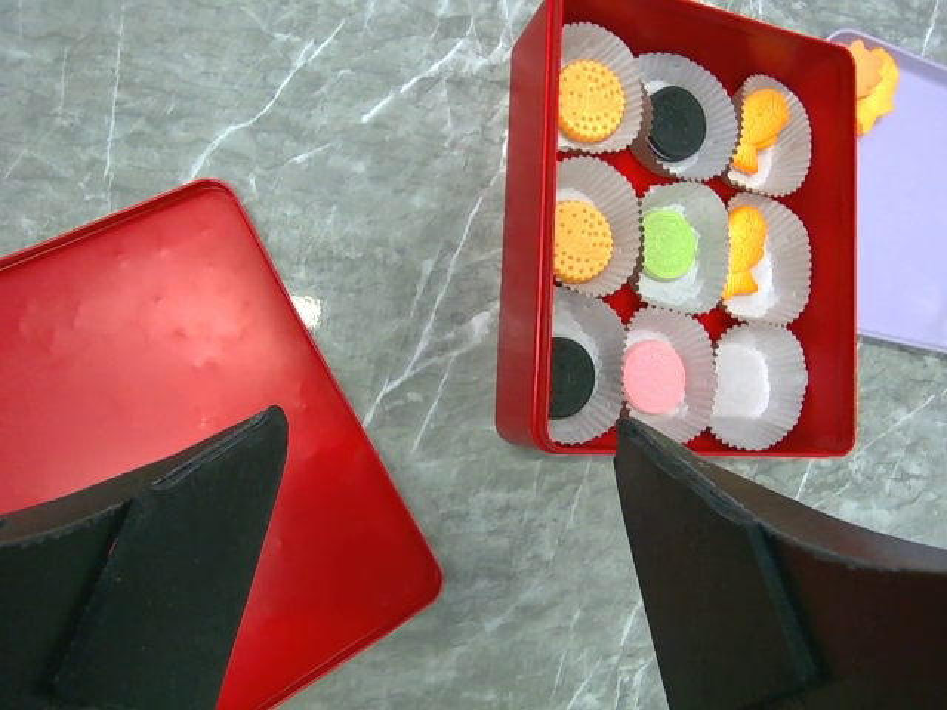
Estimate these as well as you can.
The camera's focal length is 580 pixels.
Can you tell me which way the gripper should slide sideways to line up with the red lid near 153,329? left
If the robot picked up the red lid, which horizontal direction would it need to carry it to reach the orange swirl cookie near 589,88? right
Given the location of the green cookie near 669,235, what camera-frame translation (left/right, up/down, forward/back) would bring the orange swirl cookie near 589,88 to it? 2.1 in right, then 3.4 in down, then 0.6 in forward
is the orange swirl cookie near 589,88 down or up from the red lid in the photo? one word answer up
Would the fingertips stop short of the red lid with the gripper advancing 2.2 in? yes
